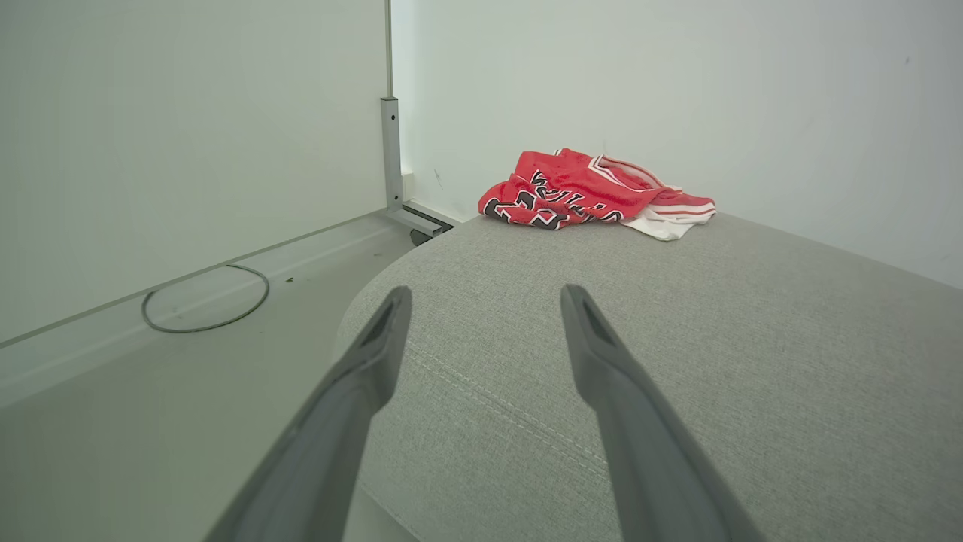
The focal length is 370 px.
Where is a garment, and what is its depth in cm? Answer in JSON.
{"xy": [566, 187], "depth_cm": 49.5}
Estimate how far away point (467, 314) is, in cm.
31.7
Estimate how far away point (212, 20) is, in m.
0.593
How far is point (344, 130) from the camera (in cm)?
88.1
